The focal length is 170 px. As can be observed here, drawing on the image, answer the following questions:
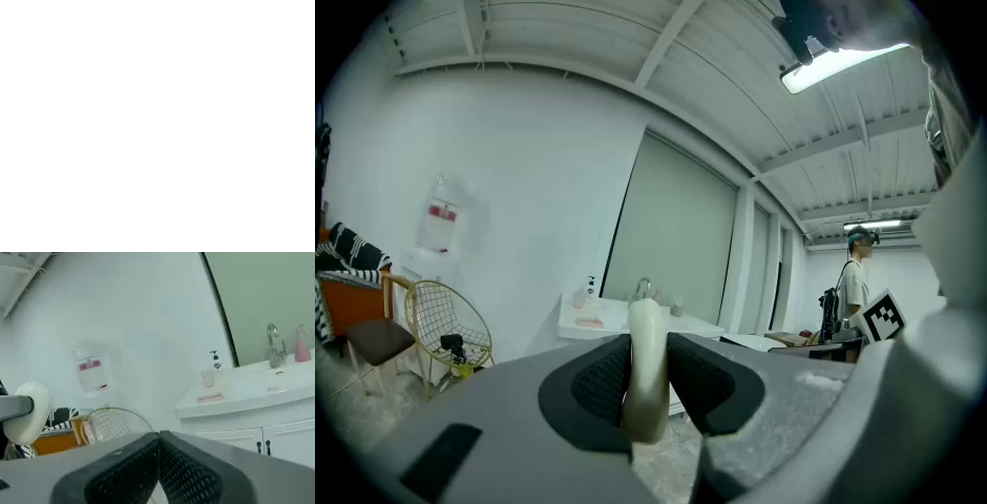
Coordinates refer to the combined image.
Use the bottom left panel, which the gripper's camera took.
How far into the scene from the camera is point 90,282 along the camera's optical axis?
62.48 inches

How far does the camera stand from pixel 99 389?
1.60 m

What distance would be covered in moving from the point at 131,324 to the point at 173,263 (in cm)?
61.9

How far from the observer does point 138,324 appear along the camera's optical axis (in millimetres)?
1388

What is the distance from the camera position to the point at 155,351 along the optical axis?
1.36 meters

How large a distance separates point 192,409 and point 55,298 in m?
2.36

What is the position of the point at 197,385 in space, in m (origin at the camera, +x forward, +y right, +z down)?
(1.100, 0.264, 0.055)

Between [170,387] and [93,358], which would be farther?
[93,358]

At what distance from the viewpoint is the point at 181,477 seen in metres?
0.09

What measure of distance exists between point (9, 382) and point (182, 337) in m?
4.18

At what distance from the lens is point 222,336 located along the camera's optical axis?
1.07 metres

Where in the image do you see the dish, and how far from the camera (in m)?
(209, 394), 0.843 m

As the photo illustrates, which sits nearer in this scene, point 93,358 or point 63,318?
point 93,358

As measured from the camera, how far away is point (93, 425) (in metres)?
1.47

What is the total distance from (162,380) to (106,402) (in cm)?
59.4

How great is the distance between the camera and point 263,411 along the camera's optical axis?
0.63 meters

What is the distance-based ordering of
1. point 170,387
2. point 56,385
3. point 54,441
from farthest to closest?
point 56,385 → point 54,441 → point 170,387

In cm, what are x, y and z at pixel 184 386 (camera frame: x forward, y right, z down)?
(130.7, 20.7, 7.2)
